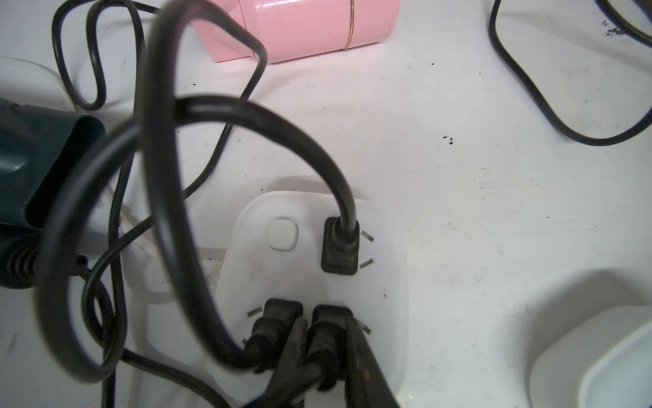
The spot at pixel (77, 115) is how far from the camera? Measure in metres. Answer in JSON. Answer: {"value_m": 0.142}
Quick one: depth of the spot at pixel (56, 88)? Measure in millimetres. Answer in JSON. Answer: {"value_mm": 198}
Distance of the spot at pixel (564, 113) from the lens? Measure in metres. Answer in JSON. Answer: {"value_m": 0.187}
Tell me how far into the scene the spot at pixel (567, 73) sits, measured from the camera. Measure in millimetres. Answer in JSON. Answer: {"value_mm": 201}
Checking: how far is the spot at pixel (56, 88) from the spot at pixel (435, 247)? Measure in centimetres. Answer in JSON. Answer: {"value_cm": 33.2}
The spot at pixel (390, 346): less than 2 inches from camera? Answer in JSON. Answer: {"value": false}
